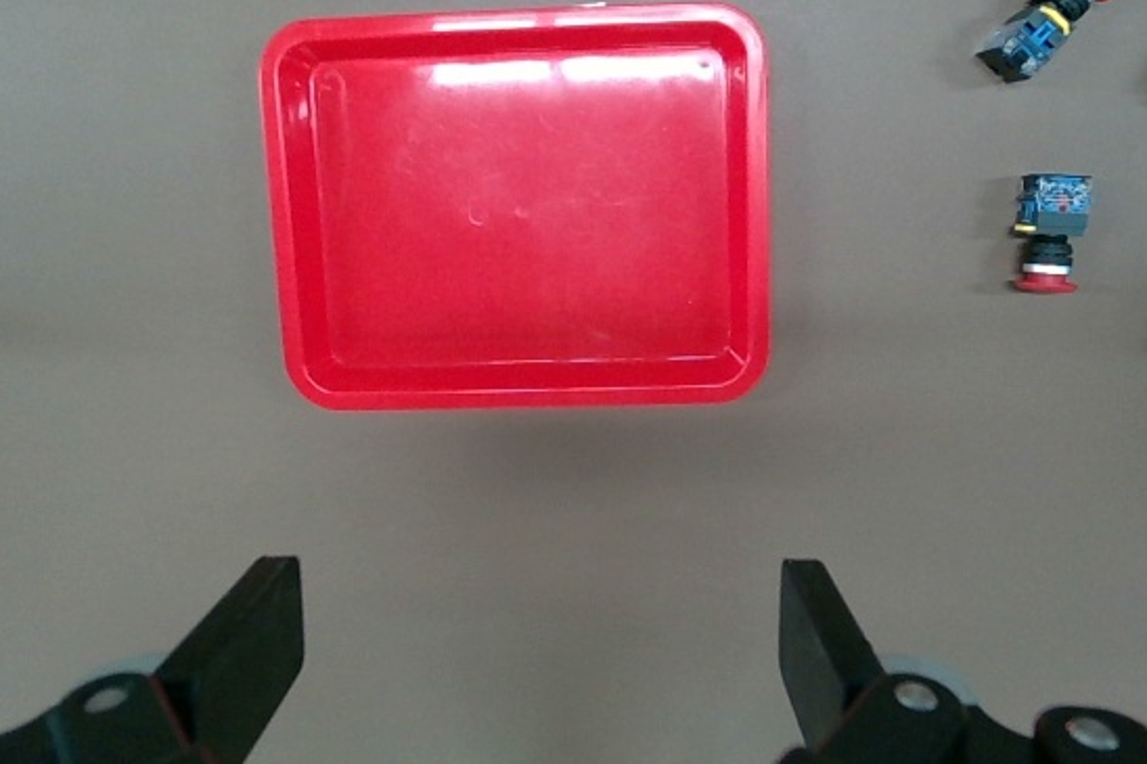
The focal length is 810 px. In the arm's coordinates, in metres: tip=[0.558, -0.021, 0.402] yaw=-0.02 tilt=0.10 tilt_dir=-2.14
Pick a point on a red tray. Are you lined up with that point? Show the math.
Red tray: at (520, 197)
Spot straight below the gripper: (610, 258)
Offset right in the image ≈ -0.063 m
Offset up in the image ≈ 0.043 m
Image right, in the arm's axes = (cos(yaw), sin(yaw)) = (cos(-0.02), sin(-0.02)) = (1.000, -0.020)
Image up, in the arm's axes = (-sin(yaw), cos(yaw)) = (0.020, 1.000)
Move = offset right × image right + offset up × image up = -0.063 × (1.000, -0.020) + 0.043 × (0.020, 1.000) = (-0.062, 0.044) m
New position = tip + move = (0.558, -0.021) + (-0.062, 0.044) = (0.496, 0.023) m
Length of the move = √((-0.062)² + 0.044²) = 0.076 m
Lined up (within 0.02 m)? 0.076 ≥ 0.02, so no
